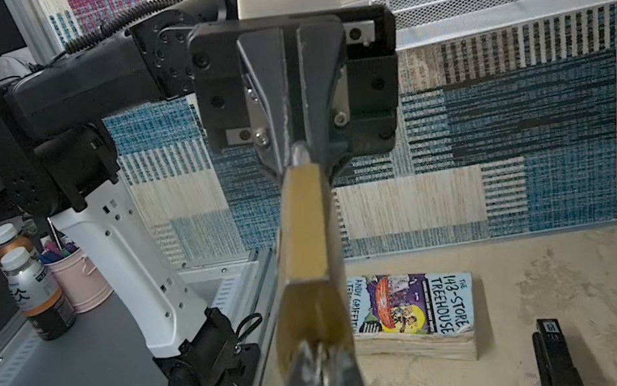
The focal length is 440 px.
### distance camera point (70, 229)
45.1 cm, roughly.

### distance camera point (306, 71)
17.5 cm, roughly.

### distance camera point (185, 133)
79.9 cm, roughly.

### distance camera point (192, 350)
54.0 cm, roughly.

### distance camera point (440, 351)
59.8 cm, roughly.

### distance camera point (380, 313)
65.6 cm, roughly.

